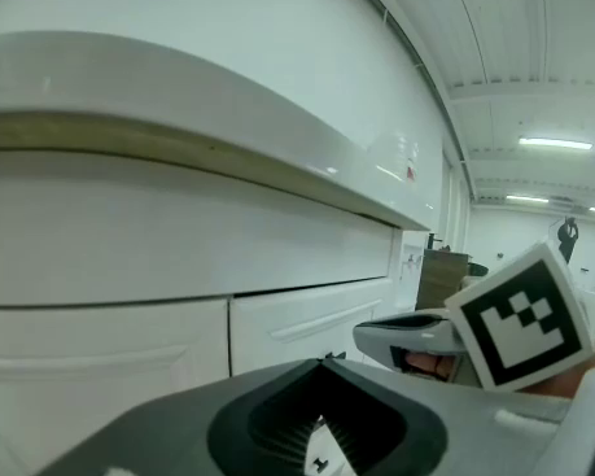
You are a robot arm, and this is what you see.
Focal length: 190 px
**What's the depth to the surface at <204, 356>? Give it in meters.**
0.140m.

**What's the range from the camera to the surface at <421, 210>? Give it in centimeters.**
28.8cm.

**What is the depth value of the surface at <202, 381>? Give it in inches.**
5.4in.

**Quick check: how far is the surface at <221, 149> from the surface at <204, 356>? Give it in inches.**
6.1in.

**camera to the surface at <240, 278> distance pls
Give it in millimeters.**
159mm.

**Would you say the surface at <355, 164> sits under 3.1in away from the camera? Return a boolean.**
False

